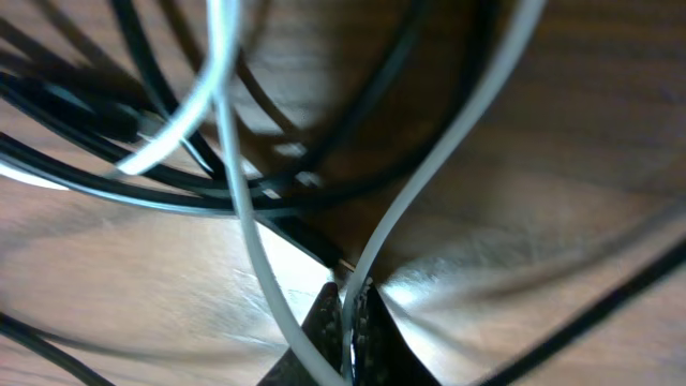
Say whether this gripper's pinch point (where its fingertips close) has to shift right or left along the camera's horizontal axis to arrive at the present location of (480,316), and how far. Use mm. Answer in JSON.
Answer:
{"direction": "right", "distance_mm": 40}

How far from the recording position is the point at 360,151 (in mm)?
82

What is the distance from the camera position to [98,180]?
0.081 m

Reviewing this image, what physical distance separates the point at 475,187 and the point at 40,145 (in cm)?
11.5

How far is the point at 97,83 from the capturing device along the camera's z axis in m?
0.084

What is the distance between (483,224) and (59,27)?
4.34 inches

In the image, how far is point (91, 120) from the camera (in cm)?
8.4

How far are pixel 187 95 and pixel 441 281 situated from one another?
8.0 cm

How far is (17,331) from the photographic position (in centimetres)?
13.3

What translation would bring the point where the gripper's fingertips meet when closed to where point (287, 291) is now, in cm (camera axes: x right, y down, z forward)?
(-1.5, -0.5, 1.0)

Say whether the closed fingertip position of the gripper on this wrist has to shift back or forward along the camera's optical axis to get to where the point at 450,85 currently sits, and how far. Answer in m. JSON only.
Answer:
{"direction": "back", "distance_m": 0.022}

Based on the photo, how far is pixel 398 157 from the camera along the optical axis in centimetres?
8.1

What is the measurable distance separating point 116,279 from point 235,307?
0.135ft

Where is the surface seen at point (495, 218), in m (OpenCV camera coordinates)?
(0.038, 0.007, 0.084)

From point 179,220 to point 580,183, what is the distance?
0.337 ft

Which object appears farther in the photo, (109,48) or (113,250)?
(113,250)

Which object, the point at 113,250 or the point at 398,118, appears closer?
the point at 398,118

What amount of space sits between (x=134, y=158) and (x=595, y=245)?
0.374 feet

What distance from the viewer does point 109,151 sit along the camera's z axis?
85mm

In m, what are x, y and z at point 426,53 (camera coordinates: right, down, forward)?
(0.018, -0.028, 0.071)

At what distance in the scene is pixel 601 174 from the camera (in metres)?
0.076

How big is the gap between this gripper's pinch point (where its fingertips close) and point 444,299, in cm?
3.0

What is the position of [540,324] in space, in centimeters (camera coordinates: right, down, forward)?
(5.6, 3.7, 9.6)

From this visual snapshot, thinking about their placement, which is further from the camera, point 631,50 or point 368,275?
point 368,275

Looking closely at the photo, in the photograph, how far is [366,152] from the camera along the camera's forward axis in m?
0.082
